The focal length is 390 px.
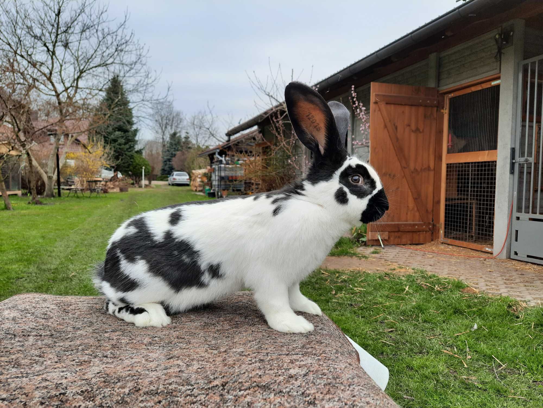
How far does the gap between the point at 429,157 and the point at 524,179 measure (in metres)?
1.76

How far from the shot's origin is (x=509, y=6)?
4652 mm

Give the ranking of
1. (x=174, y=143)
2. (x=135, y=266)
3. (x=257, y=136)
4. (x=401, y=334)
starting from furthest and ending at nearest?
(x=174, y=143) → (x=257, y=136) → (x=401, y=334) → (x=135, y=266)

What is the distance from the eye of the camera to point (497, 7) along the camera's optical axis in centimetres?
470

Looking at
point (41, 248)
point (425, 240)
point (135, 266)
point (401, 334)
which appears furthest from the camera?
point (425, 240)

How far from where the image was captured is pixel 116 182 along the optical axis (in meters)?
22.8

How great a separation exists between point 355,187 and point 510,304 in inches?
105

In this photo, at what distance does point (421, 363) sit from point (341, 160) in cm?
159

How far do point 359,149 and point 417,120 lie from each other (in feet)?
5.76

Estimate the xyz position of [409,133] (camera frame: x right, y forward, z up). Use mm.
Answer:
(2315, 6531, 1191)

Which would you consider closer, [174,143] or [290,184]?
[290,184]

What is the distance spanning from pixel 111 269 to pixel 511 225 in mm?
5394

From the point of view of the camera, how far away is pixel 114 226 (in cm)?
798

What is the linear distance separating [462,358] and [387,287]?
4.87 ft

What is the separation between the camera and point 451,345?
267 cm

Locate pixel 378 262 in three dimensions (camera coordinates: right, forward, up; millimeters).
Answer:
(1441, 5219, -787)

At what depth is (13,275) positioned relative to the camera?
4.29 metres

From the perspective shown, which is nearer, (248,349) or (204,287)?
(248,349)

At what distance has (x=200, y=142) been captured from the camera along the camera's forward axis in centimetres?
3328

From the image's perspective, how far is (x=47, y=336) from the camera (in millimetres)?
1466

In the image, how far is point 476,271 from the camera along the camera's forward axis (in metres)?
4.62

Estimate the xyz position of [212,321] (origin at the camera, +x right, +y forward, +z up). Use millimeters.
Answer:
(-254, 1664, -502)

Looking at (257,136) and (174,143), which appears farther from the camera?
(174,143)
